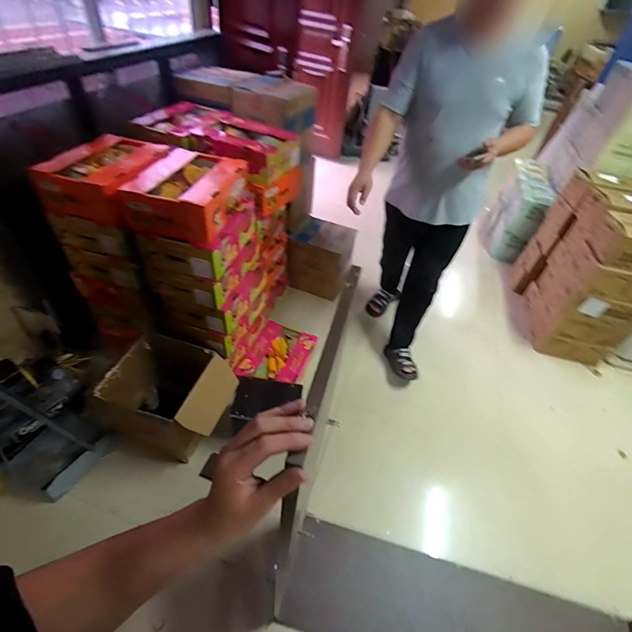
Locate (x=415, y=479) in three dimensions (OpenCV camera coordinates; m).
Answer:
(0.586, 0.963, 2.100)

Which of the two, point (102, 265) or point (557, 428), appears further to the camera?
point (557, 428)

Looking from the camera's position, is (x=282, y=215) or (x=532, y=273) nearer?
(x=282, y=215)

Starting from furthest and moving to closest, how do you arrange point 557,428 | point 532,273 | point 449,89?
1. point 532,273
2. point 557,428
3. point 449,89

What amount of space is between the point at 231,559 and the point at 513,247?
2564 millimetres

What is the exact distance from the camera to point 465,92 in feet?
4.18

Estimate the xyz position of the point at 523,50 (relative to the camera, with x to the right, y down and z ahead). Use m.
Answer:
(0.686, -0.875, 1.176)

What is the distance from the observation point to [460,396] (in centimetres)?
207.8

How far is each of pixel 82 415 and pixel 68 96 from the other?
1387 mm

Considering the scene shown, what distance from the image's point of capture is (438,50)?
1.28 metres

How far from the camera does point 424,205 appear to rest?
152.9 cm

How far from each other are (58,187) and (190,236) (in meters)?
0.43

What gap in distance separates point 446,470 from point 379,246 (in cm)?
135.7

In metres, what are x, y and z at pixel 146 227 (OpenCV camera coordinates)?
(-0.575, -0.299, 1.207)

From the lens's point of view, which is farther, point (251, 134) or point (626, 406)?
point (626, 406)

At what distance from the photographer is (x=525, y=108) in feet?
4.35

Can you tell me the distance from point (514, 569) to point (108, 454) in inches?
82.68

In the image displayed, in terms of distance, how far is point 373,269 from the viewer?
2.17 m

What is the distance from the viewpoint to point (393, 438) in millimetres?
2085

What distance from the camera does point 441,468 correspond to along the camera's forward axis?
2081 millimetres

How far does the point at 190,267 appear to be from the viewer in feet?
4.08

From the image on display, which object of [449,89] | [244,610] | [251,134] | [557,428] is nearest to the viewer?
[244,610]

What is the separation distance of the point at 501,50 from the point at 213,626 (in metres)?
2.10
